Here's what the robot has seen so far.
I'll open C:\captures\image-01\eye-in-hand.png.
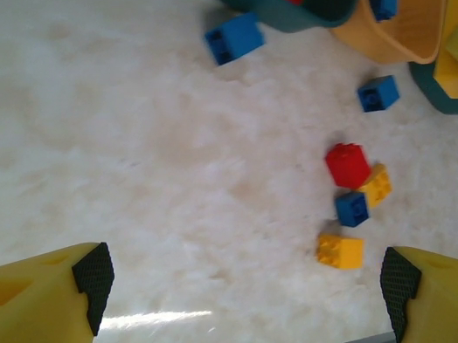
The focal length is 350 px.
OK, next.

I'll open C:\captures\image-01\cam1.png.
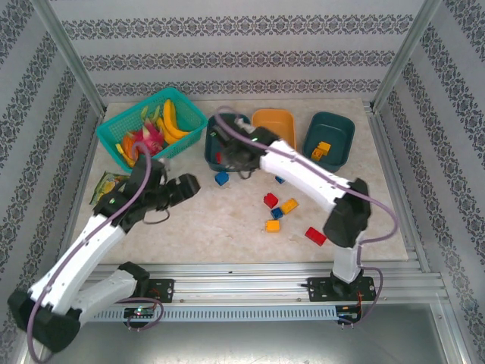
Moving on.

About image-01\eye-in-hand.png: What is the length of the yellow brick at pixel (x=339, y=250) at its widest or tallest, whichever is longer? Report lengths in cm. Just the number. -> 5.0
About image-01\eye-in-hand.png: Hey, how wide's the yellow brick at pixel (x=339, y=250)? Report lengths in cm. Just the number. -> 3.3
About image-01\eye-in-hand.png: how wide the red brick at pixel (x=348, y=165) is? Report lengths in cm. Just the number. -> 4.3
